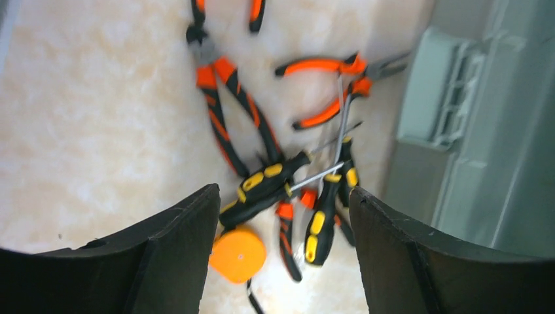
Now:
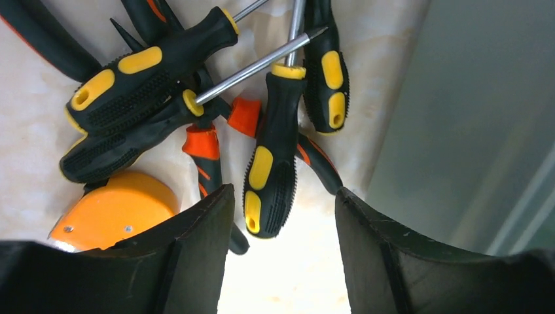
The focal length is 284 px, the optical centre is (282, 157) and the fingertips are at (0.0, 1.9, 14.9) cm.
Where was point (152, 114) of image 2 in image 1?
[271, 193]
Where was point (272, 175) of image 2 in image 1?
[323, 226]
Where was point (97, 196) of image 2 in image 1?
[229, 235]
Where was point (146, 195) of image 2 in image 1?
[253, 237]
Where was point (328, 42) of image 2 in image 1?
[349, 166]
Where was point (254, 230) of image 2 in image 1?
[311, 260]
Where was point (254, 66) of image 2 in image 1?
[317, 175]
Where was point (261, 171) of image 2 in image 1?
[318, 223]
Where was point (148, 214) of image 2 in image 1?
[252, 248]
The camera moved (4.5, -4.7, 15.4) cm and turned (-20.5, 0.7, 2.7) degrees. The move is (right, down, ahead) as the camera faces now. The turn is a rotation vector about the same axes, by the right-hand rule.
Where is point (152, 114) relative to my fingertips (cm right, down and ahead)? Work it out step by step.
Match in image 1: (271, 193)
Lens distortion: small
With the camera's turn undone = (271, 193) rotated by (20.5, -0.7, -2.7) degrees = (267, 91)
Disparity in x = 267 − 152 = 115 px
Pixels from centre = 267 − 282 = -15 px
Depth = (focal length × move right − pixels from centre × move ahead) ÷ disparity = (284 × 4.5 − (-15) × 15.4) ÷ 115 = (1278 − (-231)) ÷ 115 = 1509 ÷ 115 = 13.1 cm
Right of the camera = (x − centre x) × depth ÷ focal length = (152 − 282) × 13.1 ÷ 284 = -6.0 cm
Down from the camera = (y − centre y) × depth ÷ focal length = (114 − 157) × 13.1 ÷ 284 = -2.0 cm
Offset = (right, down, depth) − fingertips = (-6.0, -2.0, 13.1) − (0.0, 1.9, 14.9) = (-6.0, -3.9, -1.8) cm
Between the fingers? no
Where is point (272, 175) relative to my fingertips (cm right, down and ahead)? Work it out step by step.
Match in image 1: (323, 226)
Lens distortion: small
With the camera's turn undone = (323, 226) rotated by (20.5, -0.7, -2.7) degrees = (319, 121)
Disparity in y = 121 − 175 = -54 px
Pixels from centre = 121 − 157 = -36 px
Depth = (focal length × move down − pixels from centre × move ahead) ÷ disparity = (284 × (-4.7) − (-36) × 15.4) ÷ (-54) = (-1334.8 − (-554.4)) ÷ (-54) = -780.4 ÷ (-54) = 14.5 cm
Right of the camera = (x − centre x) × depth ÷ focal length = (272 − 282) × 14.5 ÷ 284 = -0.5 cm
Down from the camera = (y − centre y) × depth ÷ focal length = (175 − 157) × 14.5 ÷ 284 = 0.9 cm
Offset = (right, down, depth) − fingertips = (-0.5, 0.9, 14.5) − (0.0, 1.9, 14.9) = (-0.5, -1.0, -0.4) cm
Between the fingers? maybe
